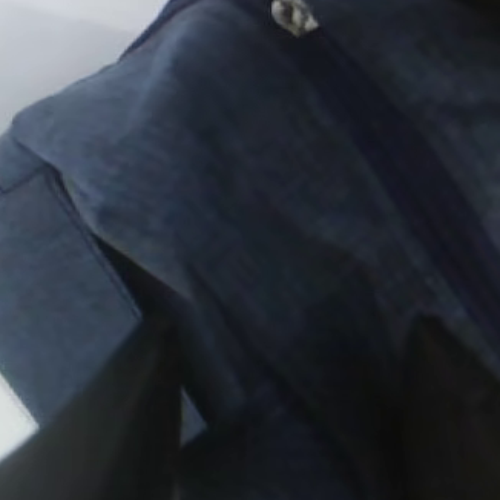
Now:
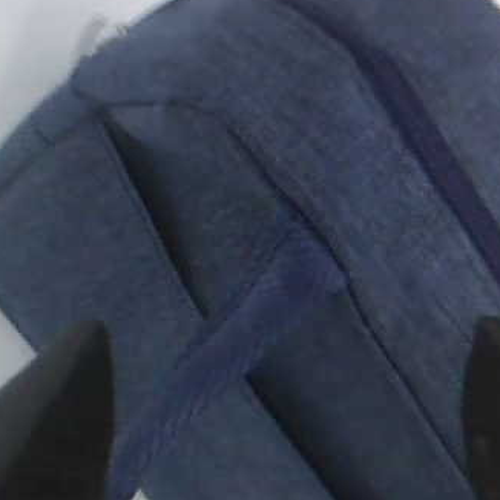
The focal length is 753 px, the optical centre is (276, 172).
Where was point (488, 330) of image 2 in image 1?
on the gripper
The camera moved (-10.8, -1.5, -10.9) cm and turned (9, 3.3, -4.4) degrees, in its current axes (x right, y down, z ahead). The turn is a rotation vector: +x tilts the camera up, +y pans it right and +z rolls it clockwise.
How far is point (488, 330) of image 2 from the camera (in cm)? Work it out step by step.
Same point in image 1: it moves with the camera, so can't triangulate
Depth: about 11.4 cm
